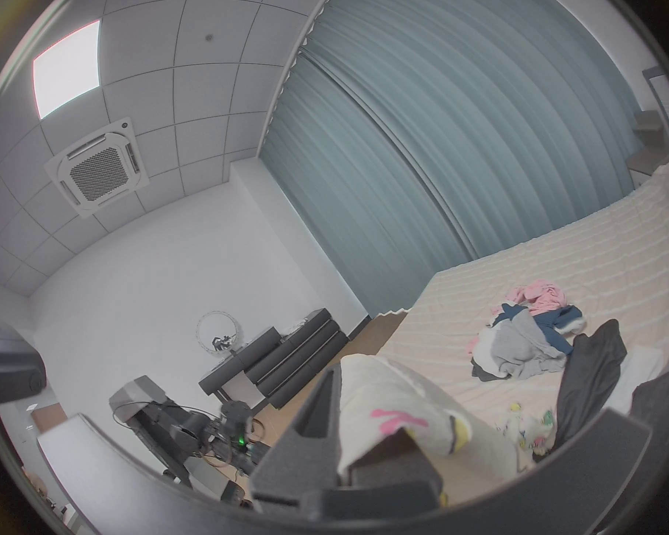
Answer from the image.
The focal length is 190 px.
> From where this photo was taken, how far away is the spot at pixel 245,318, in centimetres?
217.0
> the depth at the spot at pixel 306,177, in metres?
2.126
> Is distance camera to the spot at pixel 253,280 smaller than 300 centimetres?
Yes
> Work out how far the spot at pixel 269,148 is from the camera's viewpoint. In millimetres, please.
2313
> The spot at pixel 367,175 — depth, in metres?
1.596
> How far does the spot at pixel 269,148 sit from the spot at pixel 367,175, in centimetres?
163.4
